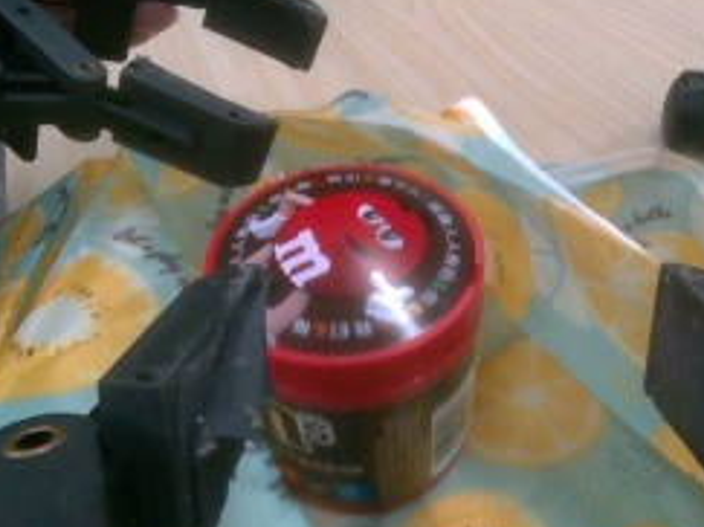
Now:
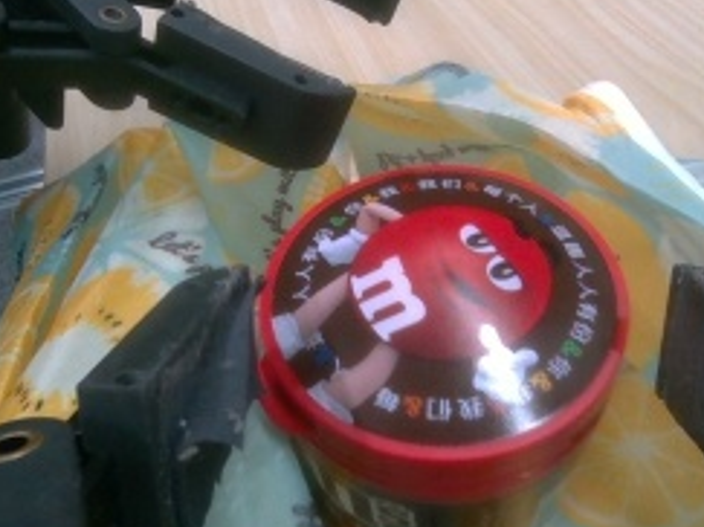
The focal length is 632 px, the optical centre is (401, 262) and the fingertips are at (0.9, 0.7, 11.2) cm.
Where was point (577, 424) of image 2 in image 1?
[444, 337]
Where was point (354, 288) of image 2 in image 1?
[276, 253]
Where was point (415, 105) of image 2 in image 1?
[327, 124]
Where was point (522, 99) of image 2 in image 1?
[408, 113]
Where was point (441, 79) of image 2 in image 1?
[348, 102]
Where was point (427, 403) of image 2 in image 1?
[331, 327]
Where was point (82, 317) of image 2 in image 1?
[59, 292]
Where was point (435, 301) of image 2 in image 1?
[338, 258]
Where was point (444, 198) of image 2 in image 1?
[347, 188]
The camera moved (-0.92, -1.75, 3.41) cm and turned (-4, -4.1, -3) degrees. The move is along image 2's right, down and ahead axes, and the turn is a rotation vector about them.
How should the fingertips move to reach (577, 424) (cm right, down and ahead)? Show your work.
Same point in image 1: (444, 337)
Lens distortion: small
Without the rotation = (444, 337) rotated by (4, 4.1, 3) degrees = (486, 296)
Parallax in y = 296 - 424 = -128 px
Pixels from centre = 296 - 262 = 34 px
Depth = (focal length * move down - pixels from centre * move ahead) / parallax = (632 * (-1.75) - 34 * 3.41) / (-128) = (-1106 - 115.94) / (-128) = -1221.94 / (-128) = 9.5 cm
Right of the camera = (x - centre x) * depth / focal length = (577 - 401) * 9.5 / 632 = 2.6 cm
Down from the camera = (y - centre y) * depth / focal length = (424 - 262) * 9.5 / 632 = 2.4 cm
From the fingertips = (right, down, depth) - fingertips = (2.6, 2.4, 9.5) - (0.9, 0.7, 11.2) = (1.7, 1.7, -1.7) cm
Between the fingers? maybe
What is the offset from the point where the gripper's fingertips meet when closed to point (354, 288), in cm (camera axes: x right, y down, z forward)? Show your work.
Same point in image 1: (276, 253)
Lens distortion: small
Without the rotation = (276, 253) rotated by (4, 4.1, 3) degrees = (324, 204)
Parallax in y = 204 - 288 = -84 px
Pixels from centre = 204 - 262 = -58 px
Depth = (focal length * move down - pixels from centre * move ahead) / parallax = (632 * (-1.75) - (-58) * 3.41) / (-84) = (-1106 - (-197.78)) / (-84) = -908.22 / (-84) = 10.8 cm
Right of the camera = (x - centre x) * depth / focal length = (354 - 401) * 10.8 / 632 = -0.8 cm
Down from the camera = (y - centre y) * depth / focal length = (288 - 262) * 10.8 / 632 = 0.4 cm
From the fingertips = (right, down, depth) - fingertips = (-0.8, 0.4, 10.8) - (0.9, 0.7, 11.2) = (-1.7, -0.3, -0.4) cm
Between the fingers? yes
